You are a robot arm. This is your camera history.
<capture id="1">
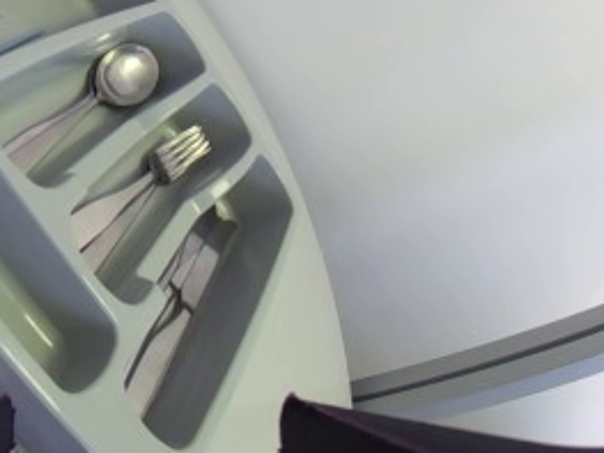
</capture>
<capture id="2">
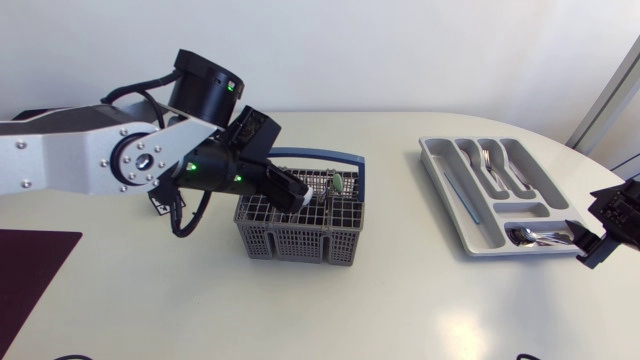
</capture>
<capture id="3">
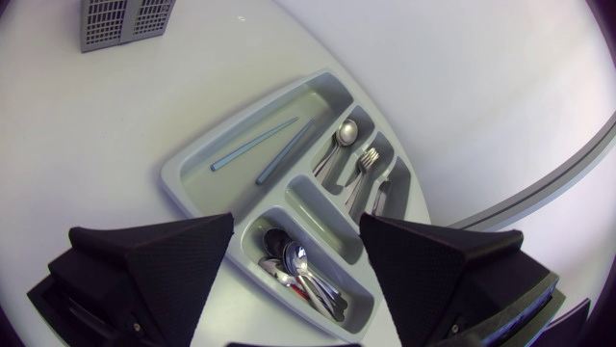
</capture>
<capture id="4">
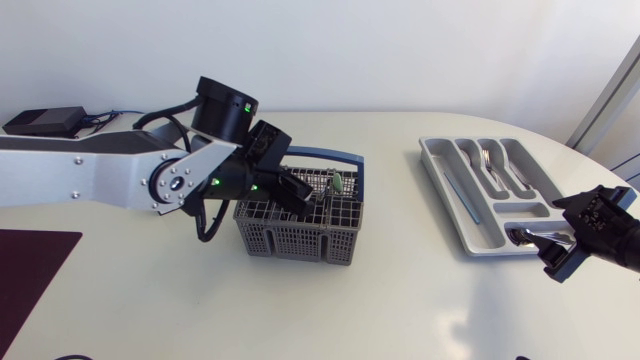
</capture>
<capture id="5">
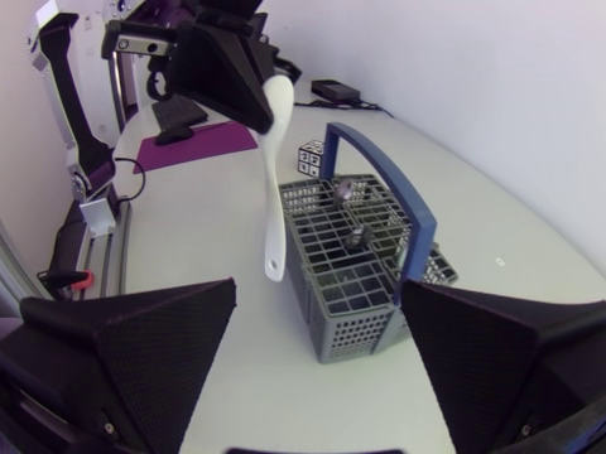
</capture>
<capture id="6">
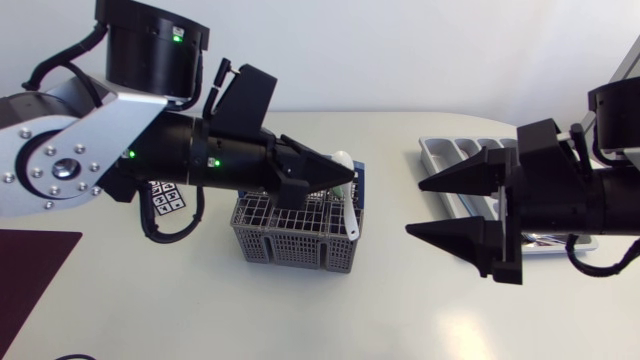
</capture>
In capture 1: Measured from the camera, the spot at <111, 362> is 19.9 cm away.
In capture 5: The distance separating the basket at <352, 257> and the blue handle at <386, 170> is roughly 9.6 cm.
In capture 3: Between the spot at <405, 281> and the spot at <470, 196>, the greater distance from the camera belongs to the spot at <470, 196>.
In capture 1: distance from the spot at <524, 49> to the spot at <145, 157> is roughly 51.1 cm
